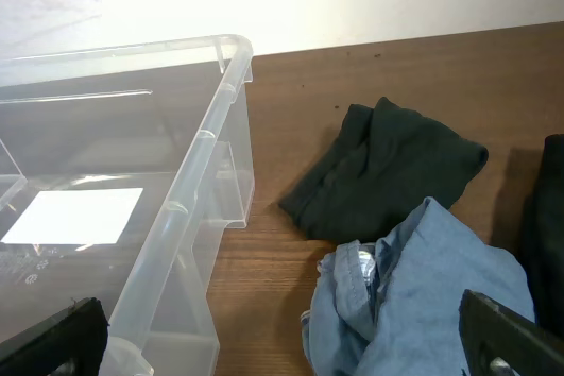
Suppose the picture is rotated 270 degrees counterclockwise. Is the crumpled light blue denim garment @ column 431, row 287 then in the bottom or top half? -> bottom
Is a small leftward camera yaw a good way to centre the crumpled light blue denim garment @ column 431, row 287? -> no
